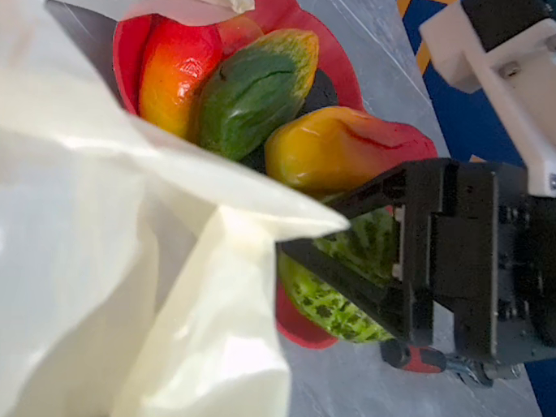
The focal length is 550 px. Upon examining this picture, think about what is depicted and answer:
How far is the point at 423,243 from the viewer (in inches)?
9.15

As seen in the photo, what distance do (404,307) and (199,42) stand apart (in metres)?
0.166

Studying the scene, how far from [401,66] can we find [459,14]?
43.0cm

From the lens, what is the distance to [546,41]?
24.7 centimetres

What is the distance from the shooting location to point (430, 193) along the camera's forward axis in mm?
233

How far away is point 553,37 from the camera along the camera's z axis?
9.64 inches

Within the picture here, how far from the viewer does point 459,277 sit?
0.226 m

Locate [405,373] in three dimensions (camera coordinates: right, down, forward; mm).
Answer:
(90, 116, 486)

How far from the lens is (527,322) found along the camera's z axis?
0.776 ft

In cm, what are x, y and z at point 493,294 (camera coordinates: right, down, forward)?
(6.9, 2.5, 21.9)

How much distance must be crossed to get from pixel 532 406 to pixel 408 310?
1.539 feet

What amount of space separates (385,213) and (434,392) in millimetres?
276

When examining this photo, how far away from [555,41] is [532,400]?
48.4 cm

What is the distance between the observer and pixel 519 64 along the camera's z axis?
0.256m

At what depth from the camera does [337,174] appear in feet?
0.995

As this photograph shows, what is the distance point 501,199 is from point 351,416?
24.0 cm

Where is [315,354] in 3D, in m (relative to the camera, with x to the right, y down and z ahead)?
(0.019, 0.090, 0.406)

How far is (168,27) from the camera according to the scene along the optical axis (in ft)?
0.985
